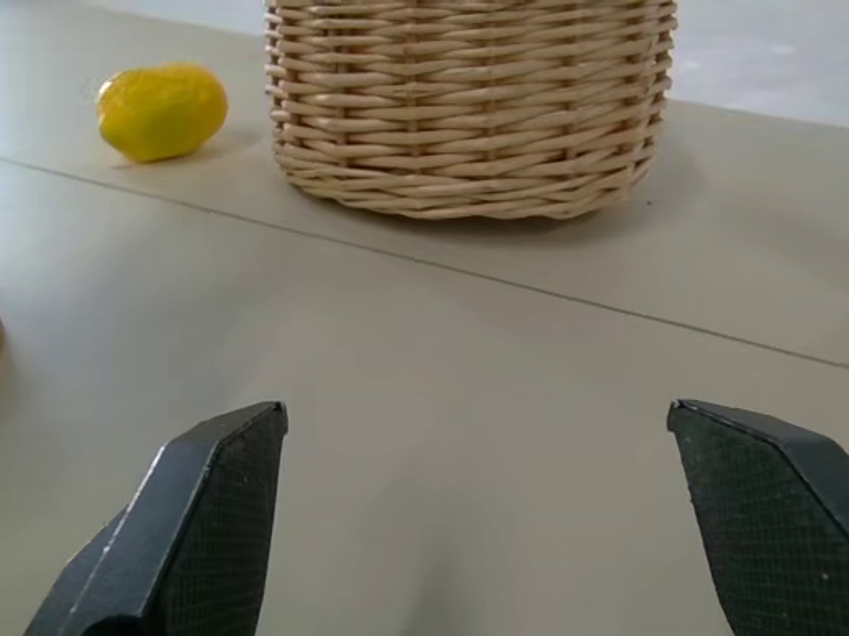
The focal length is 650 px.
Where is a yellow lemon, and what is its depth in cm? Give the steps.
Position in the image: (159, 113)
Edges: (99, 122), (227, 102)
Apparent size = sqrt((227 - 99)^2 + (122 - 102)^2) = 130 px
True size ≈ 7.0 cm
Distance = focal length * true size / apparent size = 650 * 7.0 / 130 = 35.0 cm
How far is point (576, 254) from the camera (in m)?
0.292
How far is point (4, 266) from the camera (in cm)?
27.0
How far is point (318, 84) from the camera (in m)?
0.277
